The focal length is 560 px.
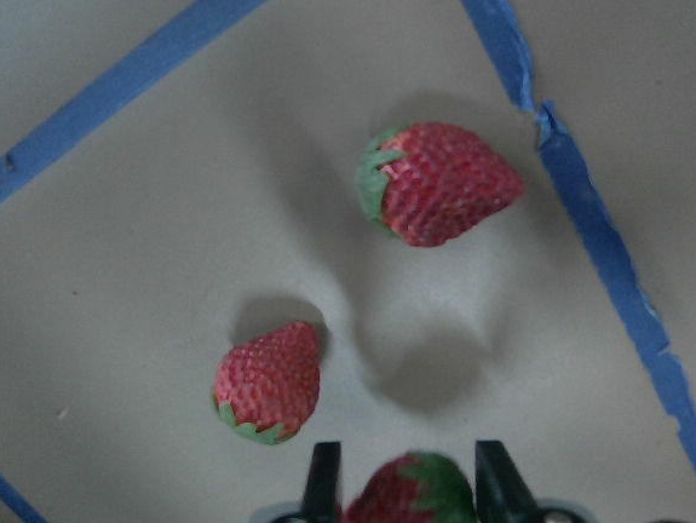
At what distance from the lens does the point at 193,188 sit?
0.17 metres

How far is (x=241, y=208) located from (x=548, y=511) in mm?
111

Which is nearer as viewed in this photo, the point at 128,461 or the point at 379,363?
the point at 379,363

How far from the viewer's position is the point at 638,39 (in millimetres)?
137

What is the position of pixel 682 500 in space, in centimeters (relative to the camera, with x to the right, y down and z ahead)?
(11.4, 8.1, 18.5)

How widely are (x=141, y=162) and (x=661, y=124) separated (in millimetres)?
142

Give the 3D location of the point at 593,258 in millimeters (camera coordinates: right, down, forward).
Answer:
(70, -1, 158)

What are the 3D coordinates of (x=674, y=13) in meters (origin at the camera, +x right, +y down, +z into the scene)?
(0.079, -0.060, 0.134)

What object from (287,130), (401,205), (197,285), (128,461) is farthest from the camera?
(128,461)

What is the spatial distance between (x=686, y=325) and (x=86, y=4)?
0.622ft

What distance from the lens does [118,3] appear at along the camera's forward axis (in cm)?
14.9

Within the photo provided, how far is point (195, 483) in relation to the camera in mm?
208

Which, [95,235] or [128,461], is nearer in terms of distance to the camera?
[95,235]

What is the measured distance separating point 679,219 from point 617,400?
0.06 meters

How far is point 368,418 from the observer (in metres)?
0.19

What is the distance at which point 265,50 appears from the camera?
0.487 feet

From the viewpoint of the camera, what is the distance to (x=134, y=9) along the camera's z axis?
0.15 metres

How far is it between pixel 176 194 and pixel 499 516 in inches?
4.77

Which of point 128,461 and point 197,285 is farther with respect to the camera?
point 128,461

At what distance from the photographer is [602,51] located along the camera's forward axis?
5.48 inches

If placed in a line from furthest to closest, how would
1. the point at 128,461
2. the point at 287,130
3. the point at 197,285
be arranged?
the point at 128,461 → the point at 197,285 → the point at 287,130

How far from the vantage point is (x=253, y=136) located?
0.515 ft

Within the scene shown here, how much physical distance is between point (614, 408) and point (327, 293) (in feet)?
0.32
